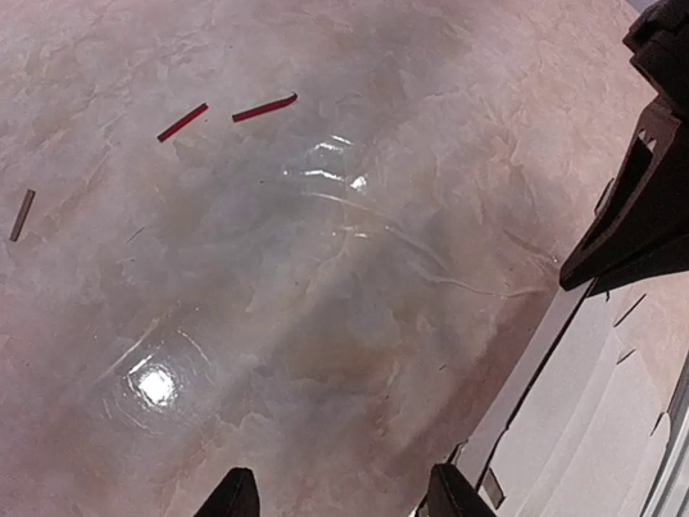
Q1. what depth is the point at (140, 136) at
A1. About 23.2 centimetres.

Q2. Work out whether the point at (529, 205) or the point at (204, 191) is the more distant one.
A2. The point at (529, 205) sits farther back.

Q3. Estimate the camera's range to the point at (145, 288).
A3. Maybe 20.9 centimetres.

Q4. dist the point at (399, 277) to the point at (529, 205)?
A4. It comes to 10.8 centimetres.

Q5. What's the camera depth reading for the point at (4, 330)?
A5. Roughly 18.4 centimetres from the viewpoint.

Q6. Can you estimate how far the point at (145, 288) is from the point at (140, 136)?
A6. Best guess: 8.8 centimetres.

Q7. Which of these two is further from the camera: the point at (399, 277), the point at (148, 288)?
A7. I'd go with the point at (399, 277).

